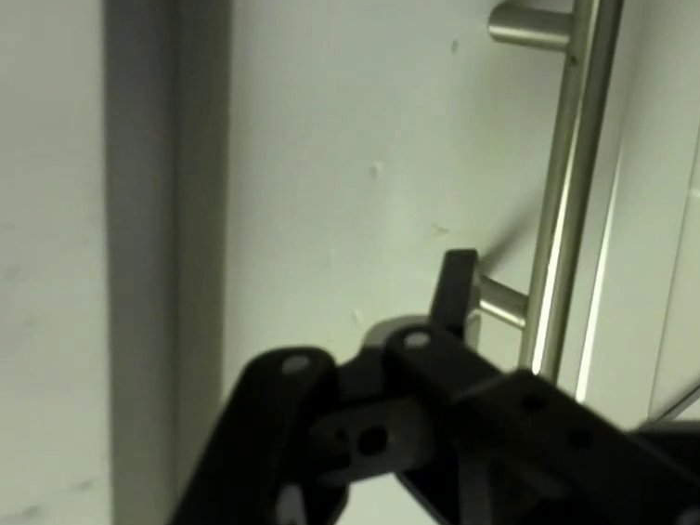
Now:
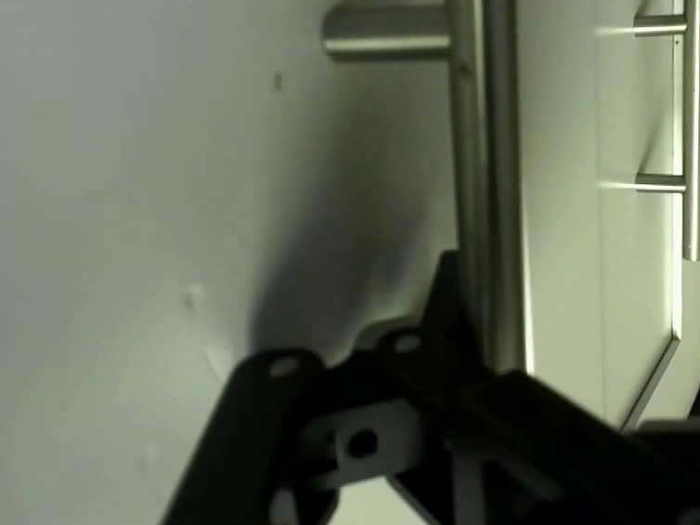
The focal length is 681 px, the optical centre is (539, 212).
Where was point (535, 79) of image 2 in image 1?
[650, 94]
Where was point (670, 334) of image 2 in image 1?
out of view
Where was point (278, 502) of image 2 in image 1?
on the gripper
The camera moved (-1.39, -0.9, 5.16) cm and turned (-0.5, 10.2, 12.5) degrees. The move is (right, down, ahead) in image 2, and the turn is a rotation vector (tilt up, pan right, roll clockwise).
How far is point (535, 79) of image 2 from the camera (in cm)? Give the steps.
In image 1: (650, 94)
Lens distortion: small
Corrected for the turn = (650, 94) rotated by (0.5, -10.2, -12.5) degrees = (500, 81)
Shift in x = 500 - 535 = -35 px
Pixels from centre = 500 - 539 = -39 px
Depth = (focal length × move right - pixels from centre × move ahead) / shift = (681 × (-1.39) - (-39) × 5.16) / (-35) = (-946.59 - (-201.24)) / (-35) = -745.35 / (-35) = 21.3 cm
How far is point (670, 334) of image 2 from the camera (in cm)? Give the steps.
In image 1: out of view, so can't triangulate
Estimated depth ≈ 41.8 cm
